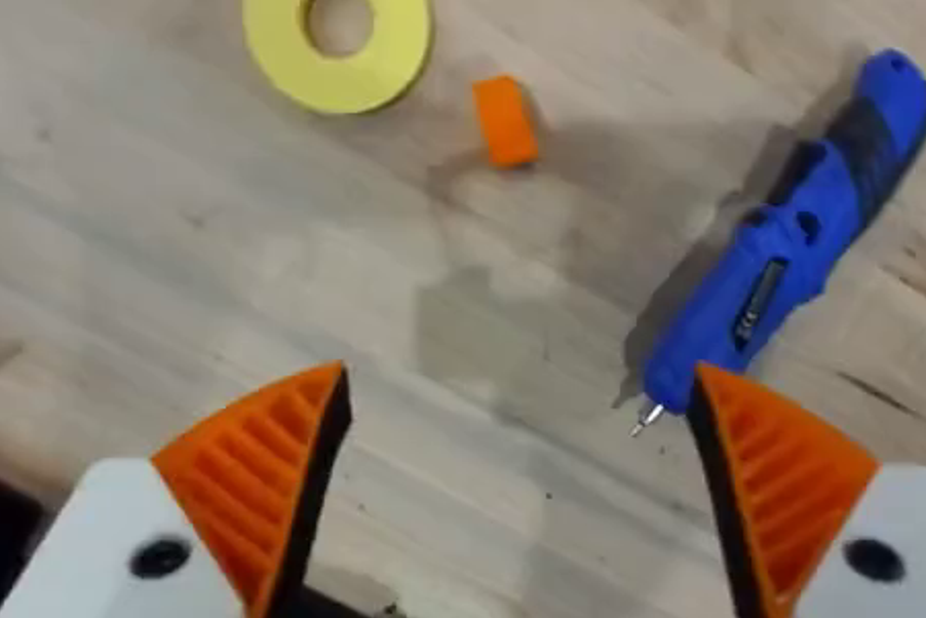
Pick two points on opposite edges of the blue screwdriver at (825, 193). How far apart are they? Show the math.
True span ~ 20.6 cm
Opposite edges: (667, 412), (917, 68)
Apparent span = sqrt((917 - 667)**2 + (412 - 68)**2) = 425 px
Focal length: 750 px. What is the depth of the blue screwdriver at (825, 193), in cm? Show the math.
Distance = focal length * true span / apparent span = 750 * 20.6 / 425 = 36.4 cm
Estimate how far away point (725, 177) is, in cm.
40.4
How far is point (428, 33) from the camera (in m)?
0.368
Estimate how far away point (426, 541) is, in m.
0.456
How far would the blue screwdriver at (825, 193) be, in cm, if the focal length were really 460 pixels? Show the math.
Distance = focal length * true span / apparent span = 460 * 20.6 / 425 = 22.3 cm
